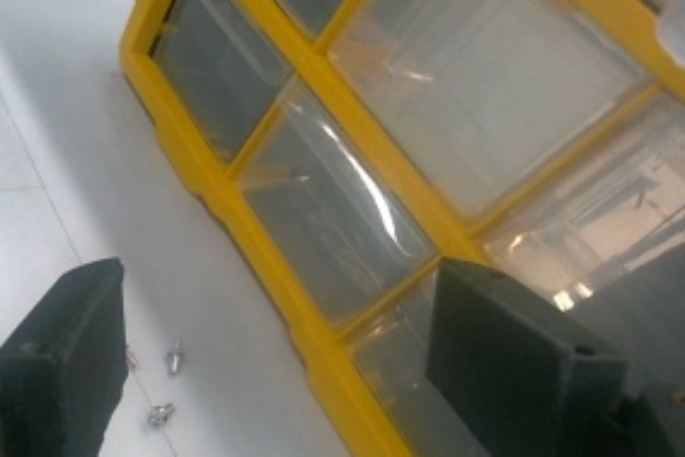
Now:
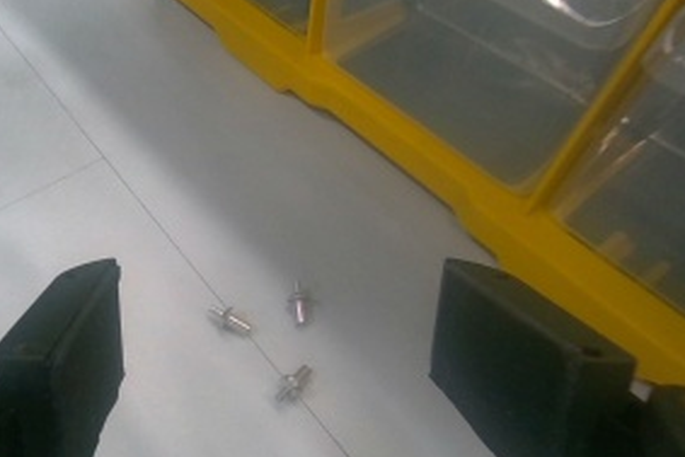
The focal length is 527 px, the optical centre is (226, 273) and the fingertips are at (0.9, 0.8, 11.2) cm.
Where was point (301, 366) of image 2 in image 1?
[168, 403]
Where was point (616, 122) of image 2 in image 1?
[391, 308]
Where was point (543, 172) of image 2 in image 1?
[349, 322]
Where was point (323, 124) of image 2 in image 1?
[215, 231]
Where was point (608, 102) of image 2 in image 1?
[395, 297]
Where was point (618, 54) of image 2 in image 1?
[408, 272]
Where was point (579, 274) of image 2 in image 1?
[351, 390]
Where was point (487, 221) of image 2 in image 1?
[309, 339]
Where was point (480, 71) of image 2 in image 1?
[332, 243]
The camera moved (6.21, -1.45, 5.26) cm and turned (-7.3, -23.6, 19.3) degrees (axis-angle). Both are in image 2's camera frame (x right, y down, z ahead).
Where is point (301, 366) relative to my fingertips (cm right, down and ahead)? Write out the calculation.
Match in image 1: (168, 403)
Lens distortion: small
Corrected for the turn = (168, 403) rotated by (7.3, 23.6, -19.3) degrees = (423, 314)
Parallax in x = 423 - 301 = 122 px
Pixels from centre = 423 - 226 = 197 px
Depth = (focal length * move right - pixels from centre * move ahead) / parallax = (527 * 6.21 - 197 * 5.26) / 122 = (3272.67 - 1036.22) / 122 = 2236.45 / 122 = 18.3 cm
Right of the camera = (x - centre x) * depth / focal length = (301 - 226) * 18.3 / 527 = 2.6 cm
Down from the camera = (y - centre y) * depth / focal length = (366 - 273) * 18.3 / 527 = 3.2 cm
From the fingertips = (right, down, depth) - fingertips = (2.6, 3.2, 18.3) - (0.9, 0.8, 11.2) = (1.7, 2.4, 7.1) cm
If I closed now, would that point be between the fingertips? no
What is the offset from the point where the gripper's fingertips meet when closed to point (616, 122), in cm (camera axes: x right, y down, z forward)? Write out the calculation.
Match in image 1: (391, 308)
Lens distortion: too large to triangulate
Depth ≈ 15.1 cm
Right of the camera = (x - centre x) * depth / focal length = (616 - 226) * 15.1 / 527 = 11.2 cm
Down from the camera = (y - centre y) * depth / focal length = (122 - 273) * 15.1 / 527 = -4.3 cm
From the fingertips = (right, down, depth) - fingertips = (11.2, -4.3, 15.1) - (0.9, 0.8, 11.2) = (10.3, -5.1, 3.9) cm
If I closed now, would that point be between the fingertips? no
